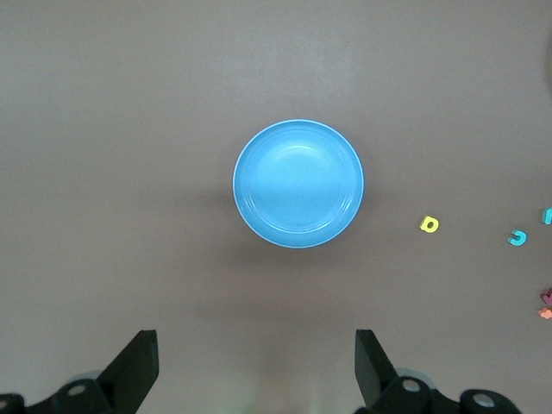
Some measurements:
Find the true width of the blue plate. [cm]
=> The real width of the blue plate is roughly 19.4 centimeters.
